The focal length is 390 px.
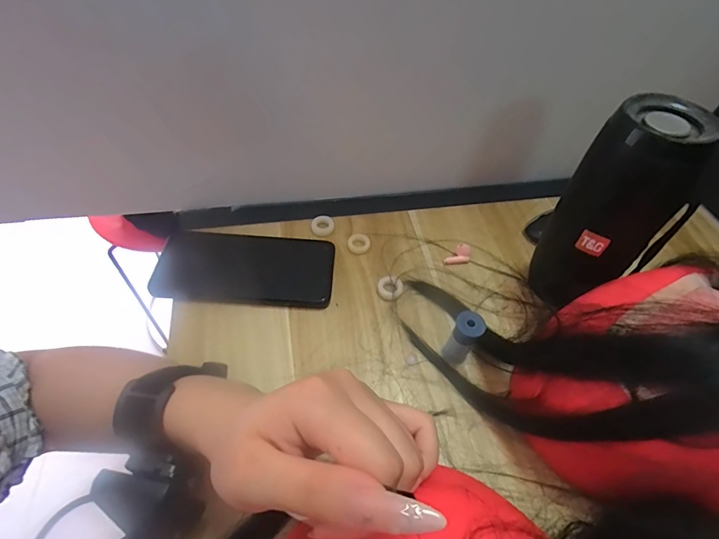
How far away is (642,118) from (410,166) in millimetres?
234

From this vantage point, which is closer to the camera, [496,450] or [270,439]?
[270,439]

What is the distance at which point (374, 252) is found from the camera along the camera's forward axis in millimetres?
396

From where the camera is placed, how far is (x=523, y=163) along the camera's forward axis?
0.465 meters

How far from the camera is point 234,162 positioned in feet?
1.159

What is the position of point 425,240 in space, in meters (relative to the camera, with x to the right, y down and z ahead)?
(0.070, -0.031, 0.413)

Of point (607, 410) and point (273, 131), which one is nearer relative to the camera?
point (607, 410)

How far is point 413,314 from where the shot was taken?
355 mm

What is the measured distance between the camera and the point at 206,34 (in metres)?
0.181

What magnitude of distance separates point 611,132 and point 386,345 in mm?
229

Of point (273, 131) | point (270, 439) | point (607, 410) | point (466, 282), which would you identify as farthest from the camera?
point (466, 282)

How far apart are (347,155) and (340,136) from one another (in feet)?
0.106

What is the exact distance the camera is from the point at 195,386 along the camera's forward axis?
235mm

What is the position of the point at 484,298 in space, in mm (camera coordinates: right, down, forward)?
(118, 27, 374)

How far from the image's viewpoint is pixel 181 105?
25.2 centimetres

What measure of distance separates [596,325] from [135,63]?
289 millimetres

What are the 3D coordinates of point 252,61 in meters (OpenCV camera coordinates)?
(-0.062, -0.122, 0.231)

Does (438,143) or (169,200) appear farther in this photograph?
(438,143)

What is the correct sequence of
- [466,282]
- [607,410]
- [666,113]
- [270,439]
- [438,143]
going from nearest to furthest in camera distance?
1. [270,439]
2. [607,410]
3. [666,113]
4. [466,282]
5. [438,143]

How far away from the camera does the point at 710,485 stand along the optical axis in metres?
0.213

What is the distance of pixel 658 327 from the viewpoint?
22.2 centimetres

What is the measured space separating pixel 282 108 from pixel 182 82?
9.1 cm

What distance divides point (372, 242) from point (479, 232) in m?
0.119
